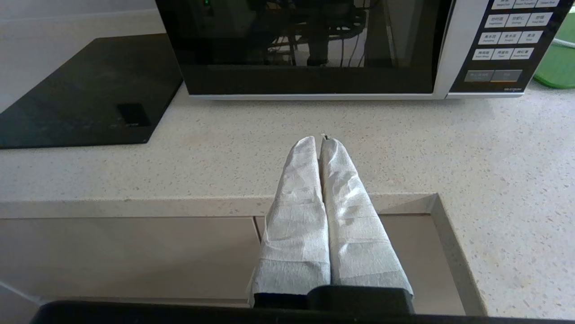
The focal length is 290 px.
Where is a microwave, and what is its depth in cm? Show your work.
Location: (274, 50)
Edges: (173, 49), (546, 49)
Span in the image = 546 - 173 = 373 px
True span ≈ 50.4 cm
Distance = focal length * true span / span in the image = 290 * 50.4 / 373 = 39.2 cm
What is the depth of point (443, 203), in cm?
33.3
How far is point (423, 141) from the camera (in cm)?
40.0
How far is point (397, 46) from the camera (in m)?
0.393
